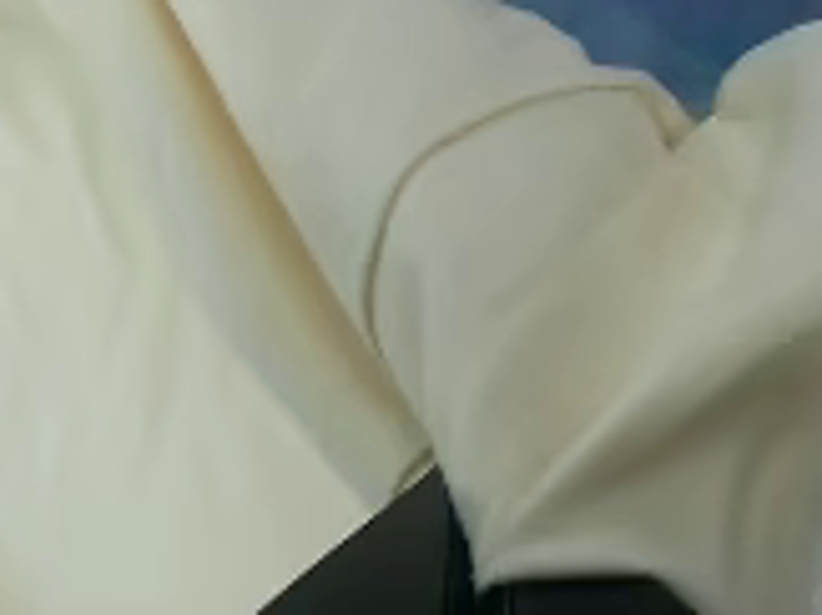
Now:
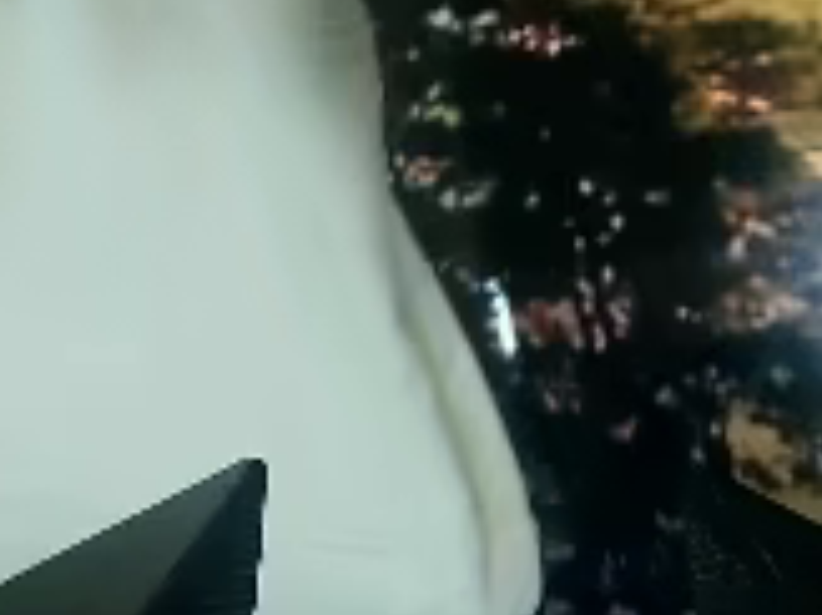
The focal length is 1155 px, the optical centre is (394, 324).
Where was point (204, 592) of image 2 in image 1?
on the gripper
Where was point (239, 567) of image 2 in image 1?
on the gripper
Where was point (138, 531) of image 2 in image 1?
on the gripper
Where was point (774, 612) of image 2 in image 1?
on the gripper
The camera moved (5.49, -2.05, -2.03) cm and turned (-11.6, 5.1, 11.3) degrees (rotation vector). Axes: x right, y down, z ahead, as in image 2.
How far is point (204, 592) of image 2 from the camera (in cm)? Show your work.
Same point in image 1: it moves with the camera, so can't triangulate
Depth: about 13.7 cm
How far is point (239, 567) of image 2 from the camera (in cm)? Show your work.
Same point in image 1: it moves with the camera, so can't triangulate
Depth: about 15.2 cm
